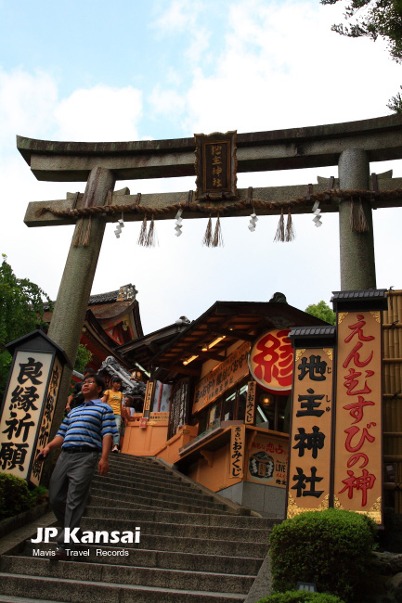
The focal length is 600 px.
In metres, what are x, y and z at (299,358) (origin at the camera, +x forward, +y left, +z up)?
(8.38, -1.36, -0.79)

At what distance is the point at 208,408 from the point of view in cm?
1955

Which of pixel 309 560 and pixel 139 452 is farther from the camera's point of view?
pixel 139 452

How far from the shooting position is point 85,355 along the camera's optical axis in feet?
53.4

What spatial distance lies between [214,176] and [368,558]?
9138 mm

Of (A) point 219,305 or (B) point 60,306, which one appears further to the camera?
(A) point 219,305

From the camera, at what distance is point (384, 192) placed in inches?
466

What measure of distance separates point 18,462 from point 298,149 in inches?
333

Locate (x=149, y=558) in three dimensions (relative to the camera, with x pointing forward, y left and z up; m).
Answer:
(6.85, 0.59, -2.92)

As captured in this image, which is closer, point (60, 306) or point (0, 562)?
point (0, 562)

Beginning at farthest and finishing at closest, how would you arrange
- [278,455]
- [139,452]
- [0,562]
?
[139,452] → [278,455] → [0,562]

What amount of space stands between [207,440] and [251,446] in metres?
1.64

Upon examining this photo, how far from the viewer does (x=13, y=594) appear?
20.2 feet

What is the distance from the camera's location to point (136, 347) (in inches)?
1000

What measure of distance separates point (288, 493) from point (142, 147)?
9083 mm

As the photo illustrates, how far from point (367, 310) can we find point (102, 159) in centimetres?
820

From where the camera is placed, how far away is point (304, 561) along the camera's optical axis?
5.55 m

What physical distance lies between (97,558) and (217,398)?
11615mm

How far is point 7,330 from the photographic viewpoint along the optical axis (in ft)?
41.2

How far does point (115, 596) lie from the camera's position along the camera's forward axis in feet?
19.3

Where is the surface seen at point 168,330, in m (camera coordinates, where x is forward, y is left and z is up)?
(24.52, 1.32, -1.19)

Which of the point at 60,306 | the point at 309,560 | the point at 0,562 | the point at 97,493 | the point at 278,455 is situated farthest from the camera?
the point at 278,455

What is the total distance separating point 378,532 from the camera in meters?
7.14
